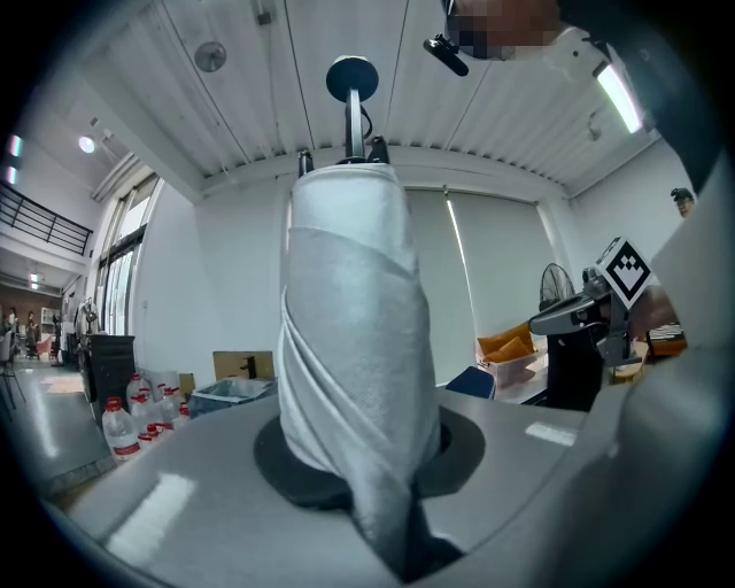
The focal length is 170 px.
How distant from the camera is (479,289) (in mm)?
1614

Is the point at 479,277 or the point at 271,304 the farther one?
the point at 479,277

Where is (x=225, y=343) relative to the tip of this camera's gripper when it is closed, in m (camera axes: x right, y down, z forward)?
(-1.217, 0.384, 1.094)

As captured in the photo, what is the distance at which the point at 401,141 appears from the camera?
1.50 meters

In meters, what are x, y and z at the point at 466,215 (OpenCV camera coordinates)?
(1.162, -0.910, 1.768)

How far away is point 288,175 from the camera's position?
59.79 inches

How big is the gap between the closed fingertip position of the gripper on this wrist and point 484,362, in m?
1.72

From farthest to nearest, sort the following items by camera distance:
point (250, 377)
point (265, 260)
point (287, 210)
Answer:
1. point (287, 210)
2. point (265, 260)
3. point (250, 377)

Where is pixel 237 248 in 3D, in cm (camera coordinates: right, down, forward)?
(-120.3, -40.9, 135.5)

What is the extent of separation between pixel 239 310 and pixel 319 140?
1808mm

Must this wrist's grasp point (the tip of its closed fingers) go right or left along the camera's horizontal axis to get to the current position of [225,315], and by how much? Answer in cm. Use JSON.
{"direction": "left", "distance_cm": 123.3}

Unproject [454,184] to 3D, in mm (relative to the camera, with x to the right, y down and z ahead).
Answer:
(1038, -1303, 1750)

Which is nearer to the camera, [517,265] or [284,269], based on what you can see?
[284,269]

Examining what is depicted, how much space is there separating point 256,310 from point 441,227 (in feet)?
6.39

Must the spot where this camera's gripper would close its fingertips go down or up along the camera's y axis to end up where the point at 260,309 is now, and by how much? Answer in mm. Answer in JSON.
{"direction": "down", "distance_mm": 82}

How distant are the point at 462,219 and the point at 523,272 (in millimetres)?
1004

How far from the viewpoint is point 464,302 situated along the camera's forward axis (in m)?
1.58

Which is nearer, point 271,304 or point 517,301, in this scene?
point 271,304

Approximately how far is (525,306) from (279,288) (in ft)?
8.43

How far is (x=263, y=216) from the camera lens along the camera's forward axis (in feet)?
4.67

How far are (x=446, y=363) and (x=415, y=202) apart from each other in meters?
1.70

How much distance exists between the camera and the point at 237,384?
1033 mm

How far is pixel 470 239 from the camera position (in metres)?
1.71

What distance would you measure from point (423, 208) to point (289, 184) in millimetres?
1447

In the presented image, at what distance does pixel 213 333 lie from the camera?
1.21 metres

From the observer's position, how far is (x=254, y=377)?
44.30 inches

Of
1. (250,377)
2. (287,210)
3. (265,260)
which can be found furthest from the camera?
(287,210)
